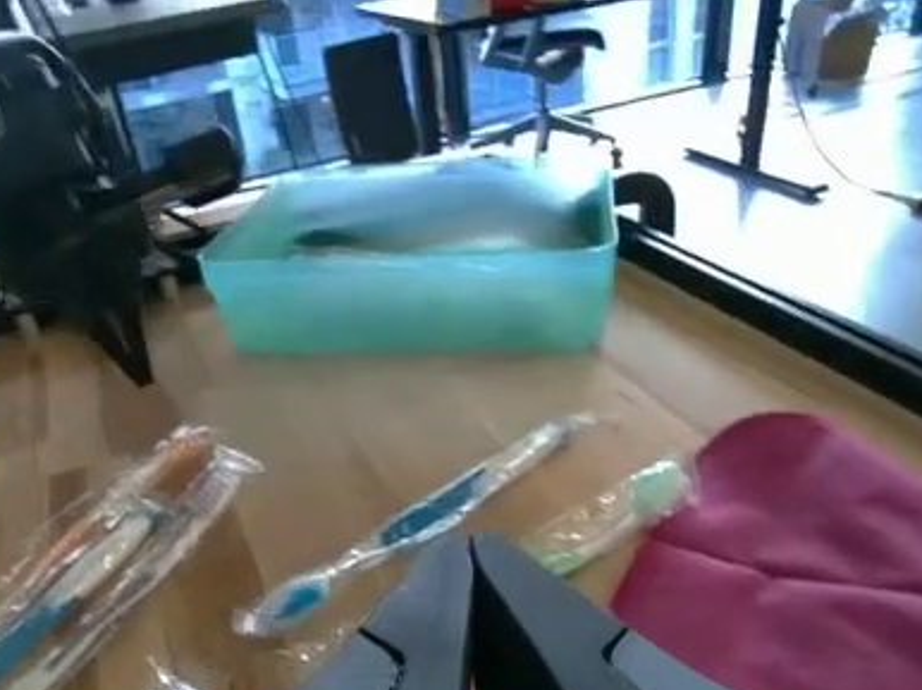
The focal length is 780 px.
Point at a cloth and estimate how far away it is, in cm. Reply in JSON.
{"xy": [827, 586], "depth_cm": 28.7}
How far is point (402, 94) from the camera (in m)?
3.039
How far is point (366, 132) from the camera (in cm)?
309.5
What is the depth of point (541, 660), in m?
0.069
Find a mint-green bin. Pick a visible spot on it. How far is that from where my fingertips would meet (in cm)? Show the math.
Where the fingertips would meet: at (481, 556), depth ≈ 10.9 cm
Mint-green bin: at (455, 297), depth ≈ 45.4 cm
Ahead = object depth - fingertip depth = 45.4 - 10.9 = 34.5 cm
Right of the fingertips ≈ 1.8 cm
Down from the fingertips ≈ -9.3 cm
Distance = √(ahead² + right² + down²) = √(34.5² + 1.8² + (-9.3)²) = 35.8 cm
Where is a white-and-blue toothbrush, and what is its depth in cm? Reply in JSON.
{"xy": [440, 512], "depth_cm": 34.9}
